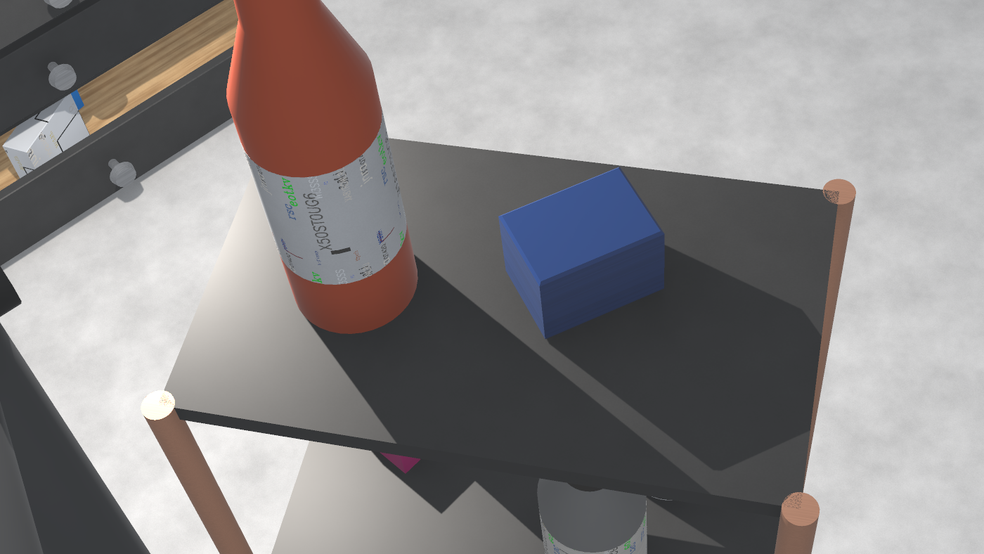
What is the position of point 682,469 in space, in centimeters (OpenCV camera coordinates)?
(8.2, 8.2, 63.6)

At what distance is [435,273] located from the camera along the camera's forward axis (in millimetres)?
708

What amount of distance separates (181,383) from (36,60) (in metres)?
0.91

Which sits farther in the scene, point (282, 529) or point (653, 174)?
point (282, 529)

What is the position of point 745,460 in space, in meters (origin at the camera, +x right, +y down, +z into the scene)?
(0.109, 0.079, 0.636)

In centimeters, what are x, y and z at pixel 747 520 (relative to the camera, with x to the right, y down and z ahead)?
(14.6, 14.0, 85.0)

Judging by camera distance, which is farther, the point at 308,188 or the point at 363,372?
the point at 363,372

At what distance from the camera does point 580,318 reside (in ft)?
2.23

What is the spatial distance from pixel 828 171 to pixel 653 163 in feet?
0.59

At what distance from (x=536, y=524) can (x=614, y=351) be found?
218 mm

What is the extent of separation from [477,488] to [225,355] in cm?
23.6

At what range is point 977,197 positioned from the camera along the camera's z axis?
1.51m

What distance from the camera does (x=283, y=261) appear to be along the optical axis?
670mm

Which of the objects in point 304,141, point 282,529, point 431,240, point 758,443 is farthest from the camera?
point 282,529

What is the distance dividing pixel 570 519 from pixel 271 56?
0.30 metres

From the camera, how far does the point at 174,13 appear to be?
157.8cm

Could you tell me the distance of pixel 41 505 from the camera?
768 millimetres

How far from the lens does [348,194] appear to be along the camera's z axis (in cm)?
61.4

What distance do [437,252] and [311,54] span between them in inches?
6.84

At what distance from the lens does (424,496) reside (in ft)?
2.88

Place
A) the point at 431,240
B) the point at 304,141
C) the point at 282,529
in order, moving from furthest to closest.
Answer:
the point at 282,529, the point at 431,240, the point at 304,141

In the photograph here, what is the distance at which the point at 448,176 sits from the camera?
742 mm

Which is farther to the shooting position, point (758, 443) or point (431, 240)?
point (431, 240)
